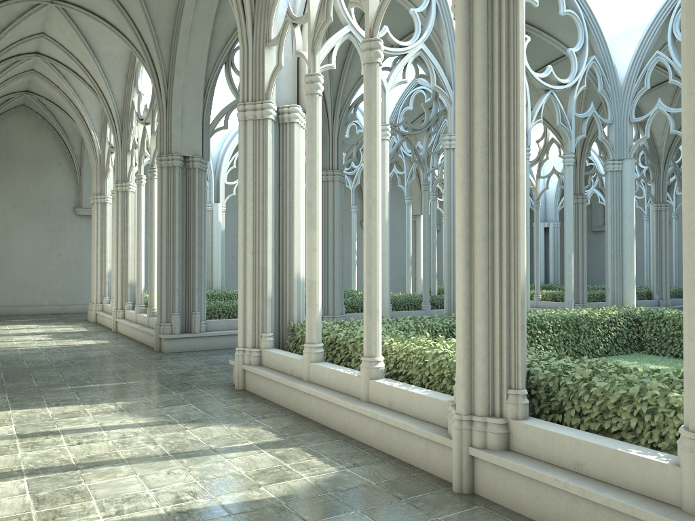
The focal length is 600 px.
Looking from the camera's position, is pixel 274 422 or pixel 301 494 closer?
pixel 301 494

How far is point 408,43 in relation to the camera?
33.1 ft

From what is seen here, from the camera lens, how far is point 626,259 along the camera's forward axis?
506 inches

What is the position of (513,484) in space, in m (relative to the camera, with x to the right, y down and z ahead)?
(1.17, 1.58, 4.24)

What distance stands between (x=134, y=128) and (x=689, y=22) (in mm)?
15025

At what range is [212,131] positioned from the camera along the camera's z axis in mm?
13192

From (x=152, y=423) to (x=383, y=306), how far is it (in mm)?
4318

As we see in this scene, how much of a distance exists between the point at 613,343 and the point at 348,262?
19004mm

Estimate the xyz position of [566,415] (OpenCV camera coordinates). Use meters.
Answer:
(1.66, 1.17, 4.56)

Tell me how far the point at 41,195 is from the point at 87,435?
19.2m

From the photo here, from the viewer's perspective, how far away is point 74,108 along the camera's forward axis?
1901 centimetres

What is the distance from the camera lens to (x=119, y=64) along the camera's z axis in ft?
51.0

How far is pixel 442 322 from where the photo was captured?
9.44 metres

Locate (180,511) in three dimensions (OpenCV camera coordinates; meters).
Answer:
(-1.17, 1.76, 4.22)

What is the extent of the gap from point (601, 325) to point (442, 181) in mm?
14798

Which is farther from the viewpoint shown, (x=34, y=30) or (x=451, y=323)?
(x=34, y=30)

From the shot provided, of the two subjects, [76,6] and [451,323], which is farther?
[76,6]

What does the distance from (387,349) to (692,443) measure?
354 cm

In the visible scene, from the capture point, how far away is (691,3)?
3361 millimetres

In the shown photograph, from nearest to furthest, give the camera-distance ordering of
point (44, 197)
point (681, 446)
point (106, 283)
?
point (681, 446) < point (106, 283) < point (44, 197)

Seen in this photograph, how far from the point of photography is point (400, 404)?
5643 millimetres

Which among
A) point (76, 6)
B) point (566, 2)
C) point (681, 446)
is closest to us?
point (681, 446)

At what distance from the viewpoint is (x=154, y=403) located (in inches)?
299
